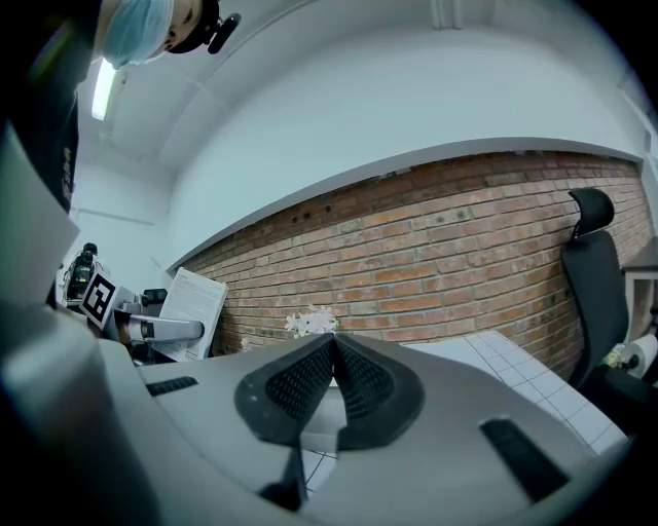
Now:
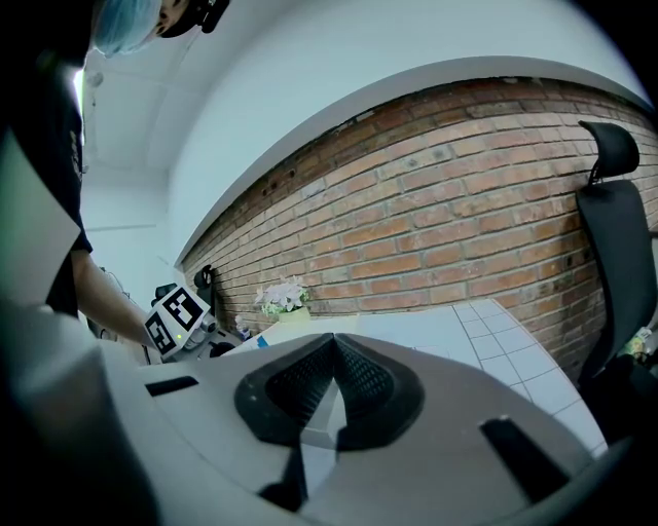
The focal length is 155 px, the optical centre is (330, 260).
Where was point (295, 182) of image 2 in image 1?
[331, 217]
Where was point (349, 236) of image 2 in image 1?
[381, 274]
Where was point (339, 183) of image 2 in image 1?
[376, 226]
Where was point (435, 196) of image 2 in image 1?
[455, 249]
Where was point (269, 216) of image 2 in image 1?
[297, 243]
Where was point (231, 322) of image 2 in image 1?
[229, 342]
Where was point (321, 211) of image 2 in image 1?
[355, 248]
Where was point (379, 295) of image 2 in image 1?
[404, 328]
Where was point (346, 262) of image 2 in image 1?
[376, 297]
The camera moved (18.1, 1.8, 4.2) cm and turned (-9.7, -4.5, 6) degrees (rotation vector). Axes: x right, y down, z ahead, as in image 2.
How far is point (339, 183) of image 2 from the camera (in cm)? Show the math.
In image 1: (376, 226)
Lens distortion: small
Without the rotation = (376, 226) rotated by (9.7, 4.5, -6) degrees = (387, 190)
Shift in x = 387 - 339 = 48 px
Pixels from centre = 387 - 330 = 57 px
Depth = (focal length · move right - pixels from centre · move ahead) / shift = (155 · 18.1 - 57 · 4.2) / 48 = (2805.5 - 239.4) / 48 = 2566.1 / 48 = 53.5 cm
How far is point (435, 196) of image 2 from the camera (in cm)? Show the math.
In image 1: (455, 249)
Lens distortion: too large to triangulate
Depth by eye ≈ 38.5 cm
